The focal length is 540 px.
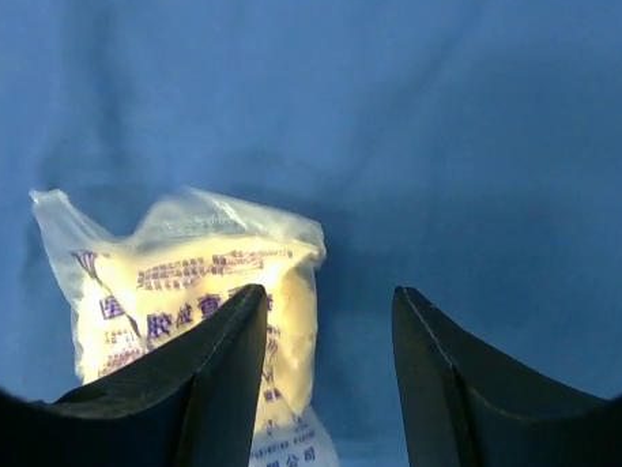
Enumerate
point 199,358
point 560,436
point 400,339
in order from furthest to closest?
point 400,339 > point 199,358 > point 560,436

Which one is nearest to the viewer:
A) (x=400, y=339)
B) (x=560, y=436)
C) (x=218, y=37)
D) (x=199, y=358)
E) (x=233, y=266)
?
(x=560, y=436)

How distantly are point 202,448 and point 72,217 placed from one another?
0.101m

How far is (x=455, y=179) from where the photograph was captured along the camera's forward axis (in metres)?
0.174

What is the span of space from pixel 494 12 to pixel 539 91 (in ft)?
0.095

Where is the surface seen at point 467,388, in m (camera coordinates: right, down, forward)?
(0.022, 0.022, 0.075)

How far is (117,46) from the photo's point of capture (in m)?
0.173

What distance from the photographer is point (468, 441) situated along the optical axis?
6.1 cm

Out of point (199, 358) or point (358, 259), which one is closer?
point (199, 358)

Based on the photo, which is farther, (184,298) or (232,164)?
(232,164)

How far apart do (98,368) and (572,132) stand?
0.165m

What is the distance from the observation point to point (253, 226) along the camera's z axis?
0.151m

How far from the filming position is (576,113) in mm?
169

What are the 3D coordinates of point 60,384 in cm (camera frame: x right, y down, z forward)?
(-8.8, 5.3, 19.2)

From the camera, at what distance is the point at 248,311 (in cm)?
12.1

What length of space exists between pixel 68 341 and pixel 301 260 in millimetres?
96

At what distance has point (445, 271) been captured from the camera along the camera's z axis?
17.8cm

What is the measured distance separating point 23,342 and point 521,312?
173 millimetres

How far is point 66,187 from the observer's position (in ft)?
0.595

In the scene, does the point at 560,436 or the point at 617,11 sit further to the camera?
the point at 617,11

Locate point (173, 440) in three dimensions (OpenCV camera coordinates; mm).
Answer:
(-17, 25, 66)

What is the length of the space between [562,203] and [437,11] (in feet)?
0.244

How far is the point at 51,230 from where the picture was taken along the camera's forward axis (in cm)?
16.2
